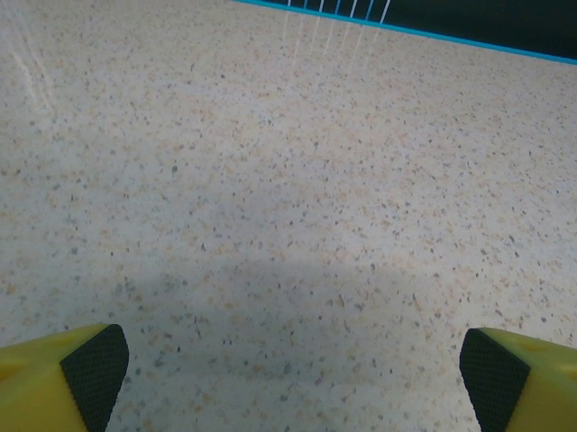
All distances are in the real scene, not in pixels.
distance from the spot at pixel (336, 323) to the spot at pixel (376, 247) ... 5.3 centimeters
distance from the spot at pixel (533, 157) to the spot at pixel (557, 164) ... 2.0 centimeters
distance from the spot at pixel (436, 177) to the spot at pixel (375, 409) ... 15.8 centimeters
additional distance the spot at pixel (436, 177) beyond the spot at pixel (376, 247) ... 4.5 centimeters
